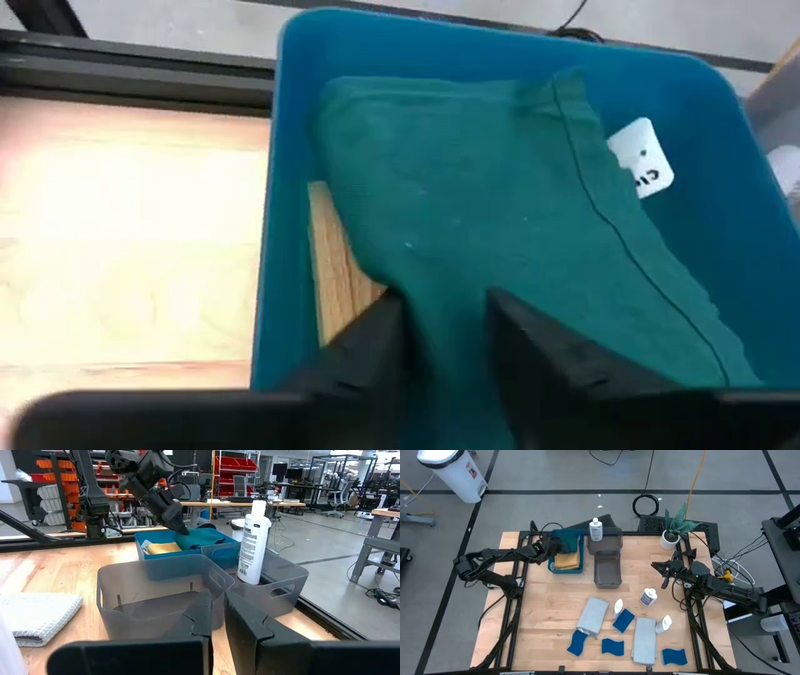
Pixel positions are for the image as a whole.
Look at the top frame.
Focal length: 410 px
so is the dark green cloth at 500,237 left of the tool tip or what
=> No
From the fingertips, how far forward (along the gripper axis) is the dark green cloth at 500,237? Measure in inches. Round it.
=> 1 inch
